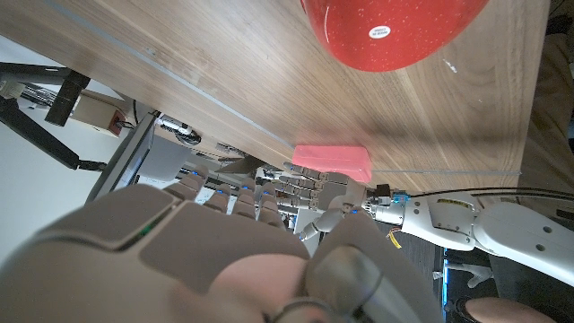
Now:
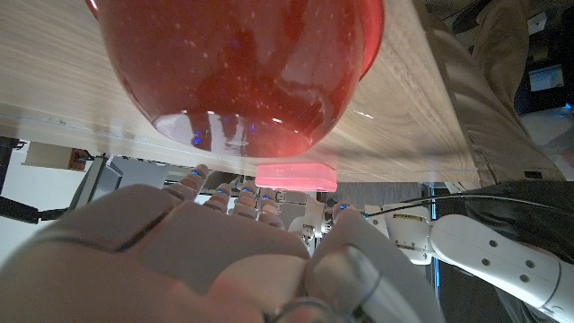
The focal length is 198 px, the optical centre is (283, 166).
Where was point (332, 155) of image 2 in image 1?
[379, 135]
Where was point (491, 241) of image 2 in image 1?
[545, 228]
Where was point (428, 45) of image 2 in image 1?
out of view
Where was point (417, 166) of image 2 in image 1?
[459, 162]
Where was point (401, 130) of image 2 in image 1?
[473, 95]
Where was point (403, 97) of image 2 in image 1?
[500, 41]
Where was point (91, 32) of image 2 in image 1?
out of view
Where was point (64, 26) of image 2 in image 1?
out of view
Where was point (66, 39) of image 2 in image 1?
out of view
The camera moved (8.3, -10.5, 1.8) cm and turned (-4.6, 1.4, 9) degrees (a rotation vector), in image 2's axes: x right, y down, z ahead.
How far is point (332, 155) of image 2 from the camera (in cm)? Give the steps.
In image 1: (379, 135)
Lens distortion: small
With the camera's turn undone = (379, 135) rotated by (4.6, -1.4, -9) degrees = (368, 104)
Shift in y = 104 - 155 = -51 px
Pixels from centre = 104 - 166 = -62 px
Depth = (focal length × move down - pixels from centre × move ahead) / shift = (198 × (-10.5) - (-62) × 1.8) / (-51) = (-2079 - (-111.6)) / (-51) = -1967.4 / (-51) = 38.6 cm
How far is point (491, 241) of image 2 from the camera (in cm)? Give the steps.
In image 1: (545, 228)
Lens distortion: small
With the camera's turn undone = (545, 228) rotated by (4.6, -1.4, -9) degrees = (534, 170)
Shift in y = 170 - 241 = -71 px
Pixels from centre = 170 - 166 = 4 px
Depth = (focal length × move down - pixels from centre × move ahead) / shift = (198 × (-10.5) - 4 × 1.8) / (-71) = (-2079 - 7.2) / (-71) = -2086.2 / (-71) = 29.4 cm
